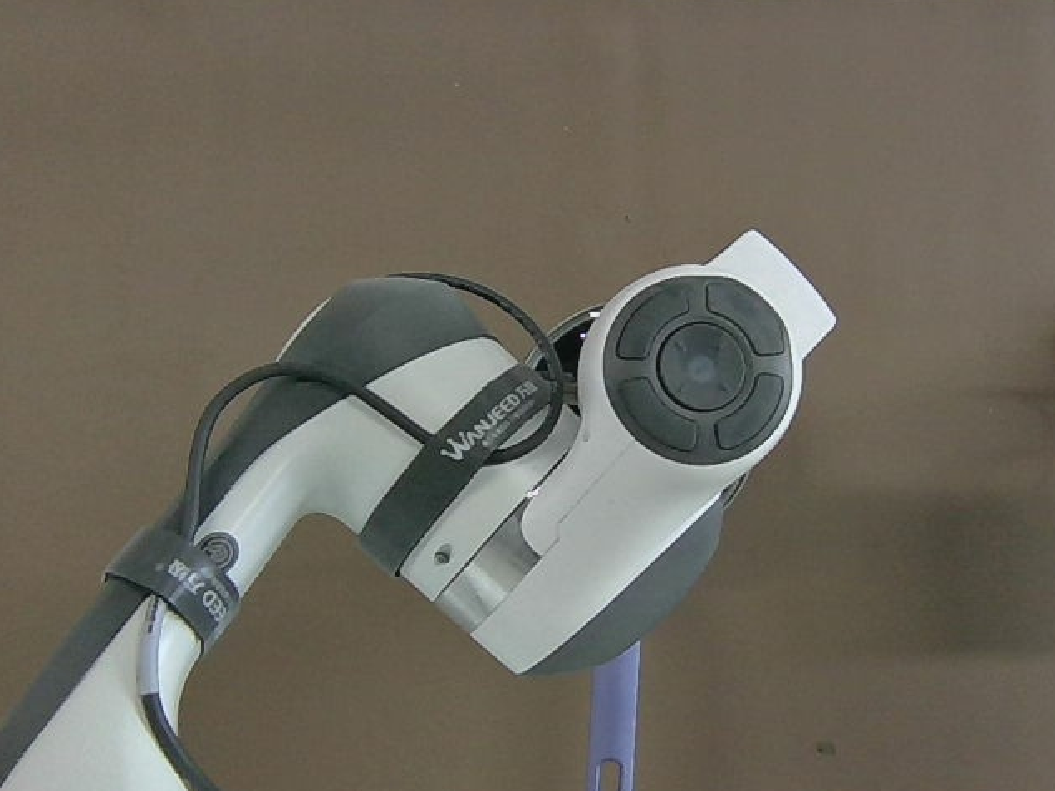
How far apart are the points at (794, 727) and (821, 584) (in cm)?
10.8
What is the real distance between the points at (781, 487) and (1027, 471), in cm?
19.1
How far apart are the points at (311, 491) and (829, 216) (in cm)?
58.1
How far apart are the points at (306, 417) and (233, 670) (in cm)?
49.7
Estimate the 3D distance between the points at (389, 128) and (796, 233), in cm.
33.7
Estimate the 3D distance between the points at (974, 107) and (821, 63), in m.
0.129
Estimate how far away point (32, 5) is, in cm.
92.8
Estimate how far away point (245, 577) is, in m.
0.410
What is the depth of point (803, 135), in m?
0.921
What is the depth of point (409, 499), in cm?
43.1
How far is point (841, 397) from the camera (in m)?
0.886
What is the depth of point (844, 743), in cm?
85.2
